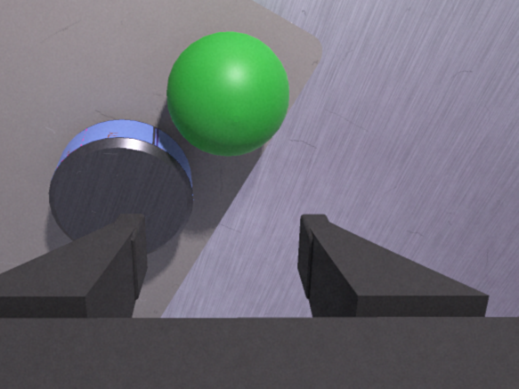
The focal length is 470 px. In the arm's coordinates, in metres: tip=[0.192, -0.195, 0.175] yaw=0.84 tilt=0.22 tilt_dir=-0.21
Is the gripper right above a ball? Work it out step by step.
Ball: at (228, 93)
Where the gripper would land: (201, 119)
Offset right in the image ≈ 0.012 m
Offset up in the image ≈ 0.014 m
Image right, in the arm's axes = (cos(yaw), sin(yaw)) = (cos(0.84), sin(0.84)) = (0.667, 0.745)
Image up, in the arm's axes = (-sin(yaw), cos(yaw)) = (-0.745, 0.667)
Move = offset right * image right + offset up * image up = 0.012 * (0.667, 0.745) + 0.014 * (-0.745, 0.667) = (-0.002, 0.018) m
New position = tip + move = (0.192, -0.195) + (-0.002, 0.018) = (0.190, -0.177) m
Length of the move = sqrt((-0.002)^2 + 0.018^2) = 0.018 m
Lined up (within 0.02 m)? 0.018 < 0.02, so yes
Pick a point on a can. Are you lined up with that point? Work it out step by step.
Can: at (122, 182)
Where the gripper would land: (201, 119)
Offset right in the image ≈ -0.045 m
Offset up in the image ≈ -0.049 m
Image right, in the arm's axes = (cos(yaw), sin(yaw)) = (cos(0.84), sin(0.84)) = (0.667, 0.745)
Image up, in the arm's axes = (-sin(yaw), cos(yaw)) = (-0.745, 0.667)
Move = offset right * image right + offset up * image up = -0.045 * (0.667, 0.745) + (-0.049) * (-0.745, 0.667) = (0.006, -0.066) m
New position = tip + move = (0.192, -0.195) + (0.006, -0.066) = (0.198, -0.261) m
Length of the move = sqrt(0.006^2 + (-0.066)^2) = 0.066 m
Lined up (within 0.02 m)? 0.066 >= 0.02, so no
